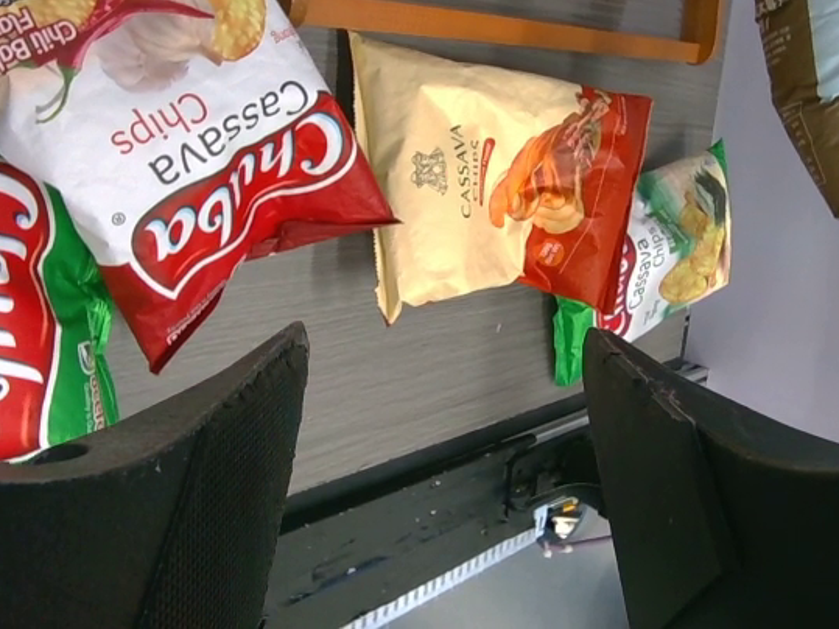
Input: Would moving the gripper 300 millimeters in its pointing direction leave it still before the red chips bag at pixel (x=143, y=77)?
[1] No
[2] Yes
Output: [1] No
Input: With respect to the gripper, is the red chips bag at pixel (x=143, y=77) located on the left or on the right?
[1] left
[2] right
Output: [1] left
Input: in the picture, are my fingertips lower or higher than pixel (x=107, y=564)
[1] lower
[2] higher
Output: [2] higher
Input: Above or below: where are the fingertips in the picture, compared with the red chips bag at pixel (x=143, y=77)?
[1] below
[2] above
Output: [1] below
